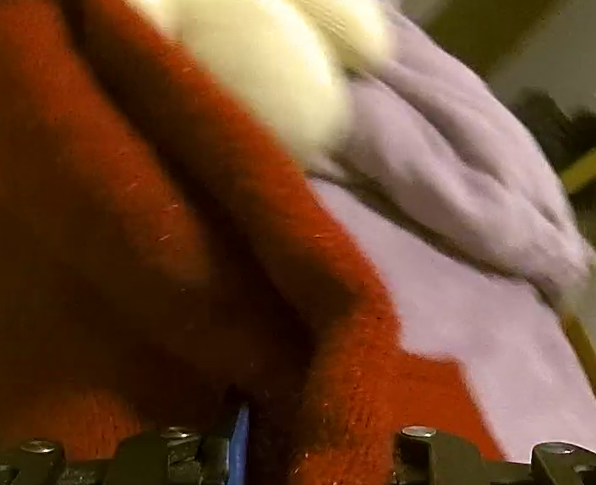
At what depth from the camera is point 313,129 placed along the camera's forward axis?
1.716 feet

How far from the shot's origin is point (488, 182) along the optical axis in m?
0.68

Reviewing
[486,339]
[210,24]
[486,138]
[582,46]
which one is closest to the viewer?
[210,24]

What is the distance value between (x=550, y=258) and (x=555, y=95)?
85.17 inches

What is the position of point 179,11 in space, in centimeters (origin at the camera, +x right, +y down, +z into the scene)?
(-9.7, -19.1, 49.3)

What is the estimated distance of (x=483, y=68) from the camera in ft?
10.24

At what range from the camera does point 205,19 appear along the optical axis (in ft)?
1.62

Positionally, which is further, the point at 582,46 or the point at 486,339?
the point at 582,46

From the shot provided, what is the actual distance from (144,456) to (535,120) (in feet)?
7.82

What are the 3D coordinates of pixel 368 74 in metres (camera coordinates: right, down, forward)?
(0.072, -0.173, 0.634)

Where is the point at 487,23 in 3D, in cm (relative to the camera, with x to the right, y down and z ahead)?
(104.1, -120.4, 322.4)

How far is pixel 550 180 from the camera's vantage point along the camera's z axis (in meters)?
0.78

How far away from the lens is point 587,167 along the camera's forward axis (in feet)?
6.58

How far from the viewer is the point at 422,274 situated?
0.62m

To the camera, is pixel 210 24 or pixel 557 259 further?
pixel 557 259

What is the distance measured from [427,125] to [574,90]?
2216 mm

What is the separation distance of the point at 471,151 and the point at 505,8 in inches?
113.78

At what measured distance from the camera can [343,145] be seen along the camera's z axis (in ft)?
2.04

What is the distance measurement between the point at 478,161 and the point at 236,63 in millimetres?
320

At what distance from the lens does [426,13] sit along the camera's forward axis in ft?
11.76

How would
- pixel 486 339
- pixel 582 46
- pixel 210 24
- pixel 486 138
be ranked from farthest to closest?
pixel 582 46 > pixel 486 138 > pixel 486 339 > pixel 210 24

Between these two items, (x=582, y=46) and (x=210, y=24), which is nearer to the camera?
(x=210, y=24)

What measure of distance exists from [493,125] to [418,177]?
14.5cm
